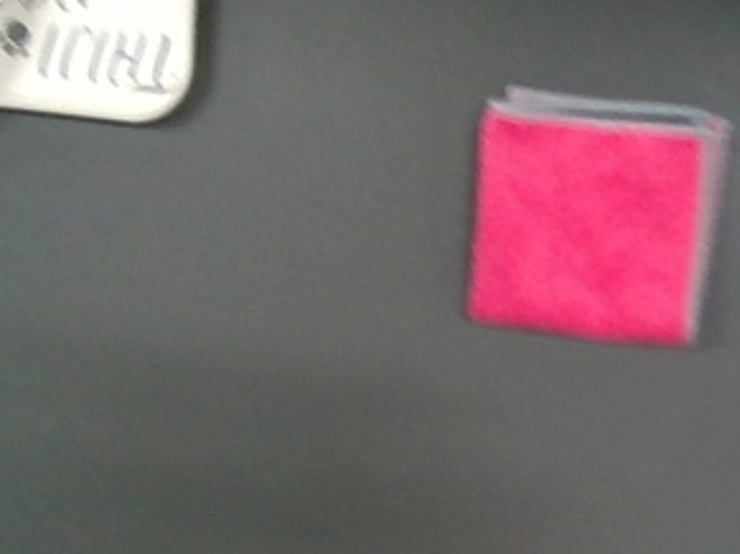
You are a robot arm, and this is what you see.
Query: Tell me if pixel (377, 412) is beyond 36 cm from the camera.
Result: Yes.
Query: Is the camera closer to the pink cloth near (596, 227) than to pixel (29, 318)?
Result: Yes.
Query: For pixel (593, 179) and pixel (118, 171), which is farther from the camera?
Result: Pixel (118, 171).
Query: How far back from the lens is pixel (405, 430)?
Result: 55.7 cm.
